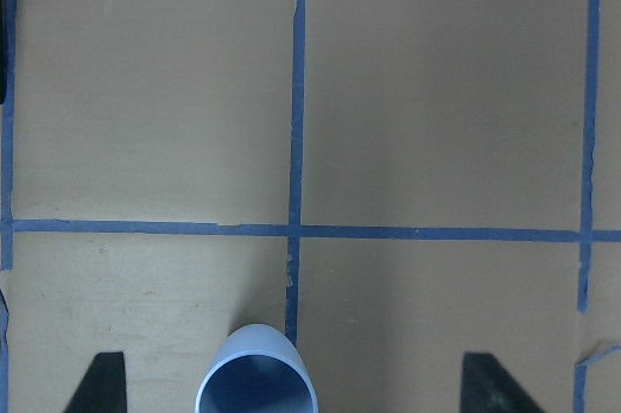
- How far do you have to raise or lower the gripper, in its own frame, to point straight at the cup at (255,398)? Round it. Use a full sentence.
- The up/down offset of the cup at (255,398) from the tool axis, in the gripper's frame, is 16 centimeters down.
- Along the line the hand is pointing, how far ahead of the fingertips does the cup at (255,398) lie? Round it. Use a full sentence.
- The forward distance from the fingertips along the approach axis to the cup at (255,398) is 27 centimeters.
